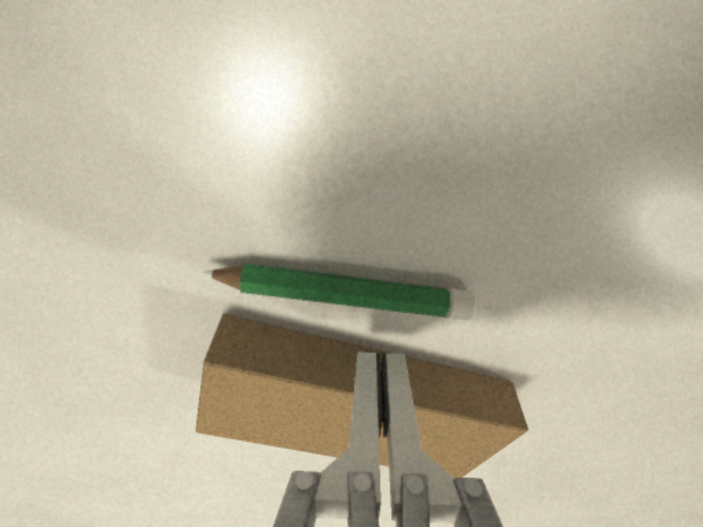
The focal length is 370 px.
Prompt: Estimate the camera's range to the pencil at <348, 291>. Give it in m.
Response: 0.125

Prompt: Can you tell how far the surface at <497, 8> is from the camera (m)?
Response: 0.080

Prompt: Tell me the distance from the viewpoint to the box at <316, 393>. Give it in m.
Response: 0.140

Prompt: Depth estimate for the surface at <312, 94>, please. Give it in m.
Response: 0.093

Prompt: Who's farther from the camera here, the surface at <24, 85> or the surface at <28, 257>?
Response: surface at <28, 257>

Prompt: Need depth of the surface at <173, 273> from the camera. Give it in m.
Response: 0.135

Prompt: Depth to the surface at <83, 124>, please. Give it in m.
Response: 0.100

